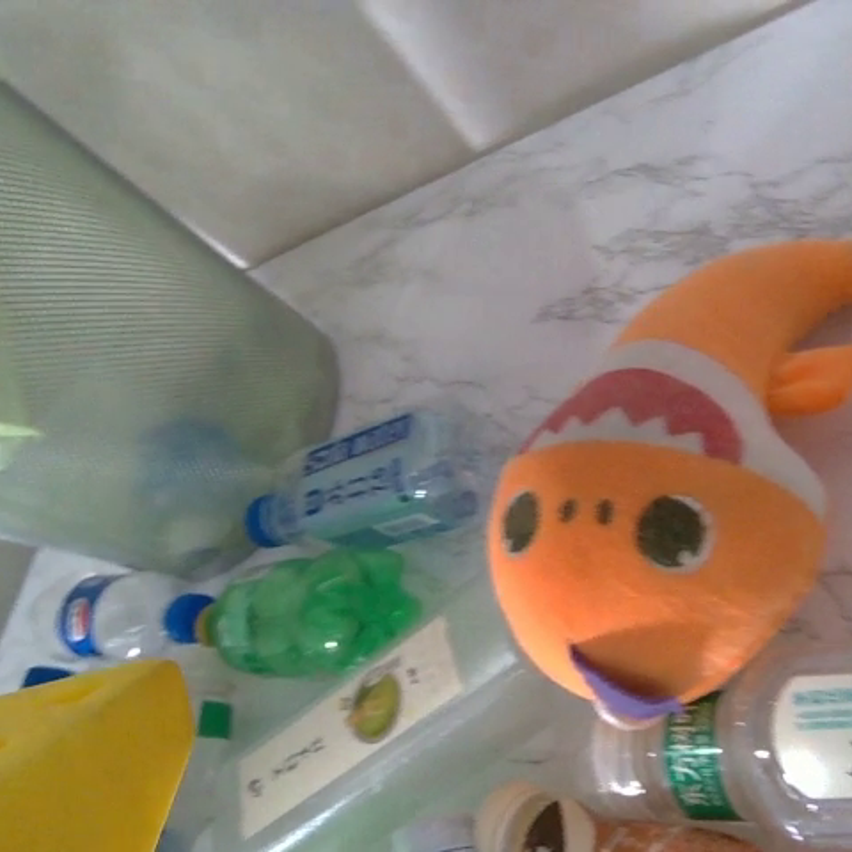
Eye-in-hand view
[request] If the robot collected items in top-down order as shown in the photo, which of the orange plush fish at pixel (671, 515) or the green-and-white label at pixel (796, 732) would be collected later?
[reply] The green-and-white label.
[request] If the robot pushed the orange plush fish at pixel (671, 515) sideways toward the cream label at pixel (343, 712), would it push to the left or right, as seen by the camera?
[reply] Left.
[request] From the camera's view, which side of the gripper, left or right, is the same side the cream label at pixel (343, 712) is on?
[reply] Left.
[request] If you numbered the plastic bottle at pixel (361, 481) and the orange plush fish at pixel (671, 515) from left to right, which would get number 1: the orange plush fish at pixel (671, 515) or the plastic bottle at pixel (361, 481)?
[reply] The plastic bottle.
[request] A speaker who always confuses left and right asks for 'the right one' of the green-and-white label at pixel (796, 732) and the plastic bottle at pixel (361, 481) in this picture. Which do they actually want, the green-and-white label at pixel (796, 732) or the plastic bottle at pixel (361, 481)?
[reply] The plastic bottle.
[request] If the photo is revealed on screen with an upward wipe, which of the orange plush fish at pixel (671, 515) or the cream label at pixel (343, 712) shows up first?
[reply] The cream label.
